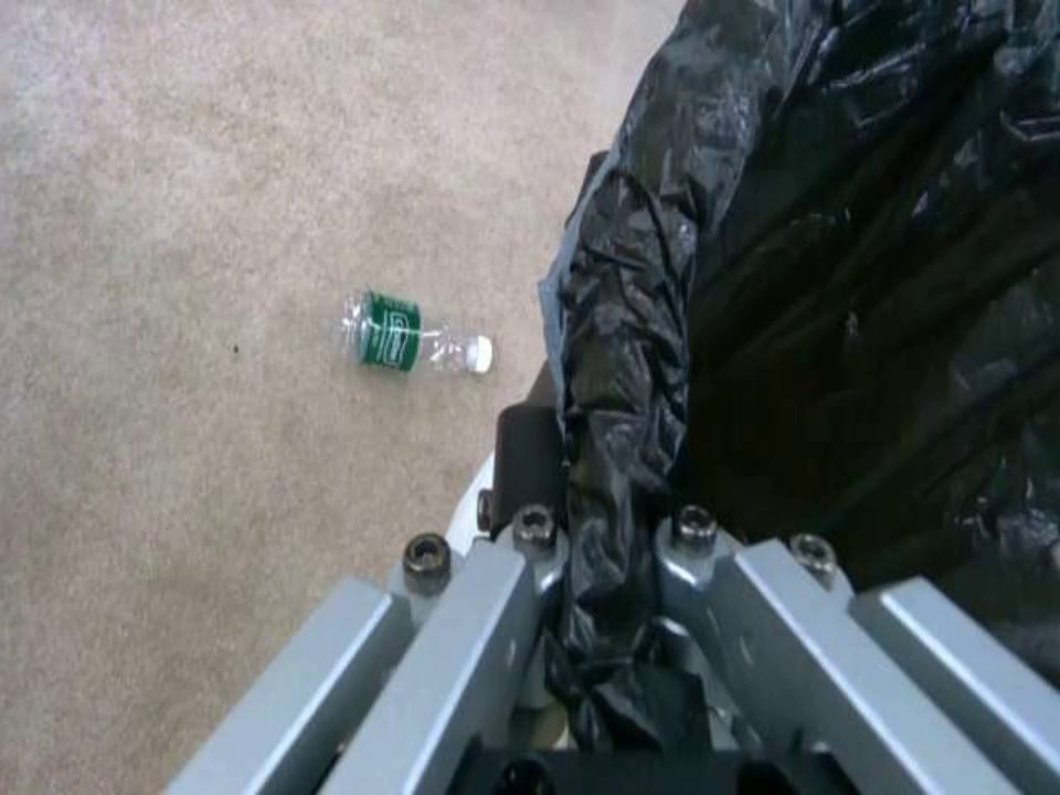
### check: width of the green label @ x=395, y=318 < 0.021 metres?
nope

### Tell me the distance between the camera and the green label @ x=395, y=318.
0.551 metres

